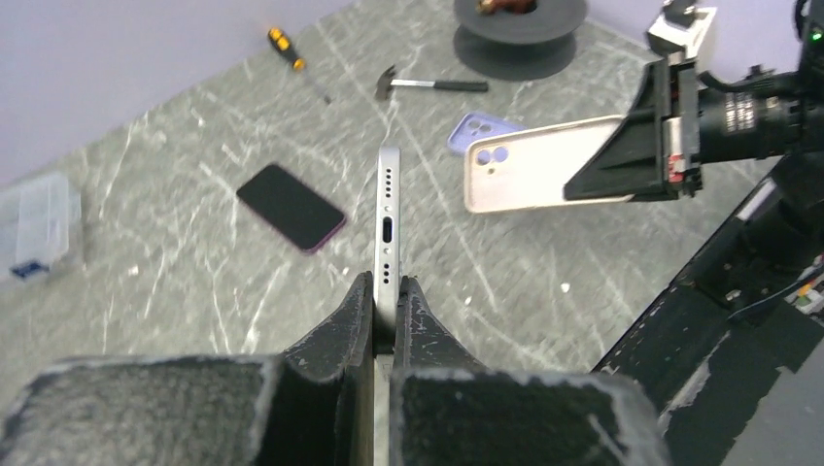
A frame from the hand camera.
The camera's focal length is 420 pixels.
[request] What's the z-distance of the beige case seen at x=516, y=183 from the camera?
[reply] I'd say 40.0 centimetres.
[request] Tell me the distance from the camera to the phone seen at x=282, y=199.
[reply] I'd say 53.2 centimetres.
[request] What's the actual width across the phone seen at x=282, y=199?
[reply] Around 6.7 centimetres, I'd say.
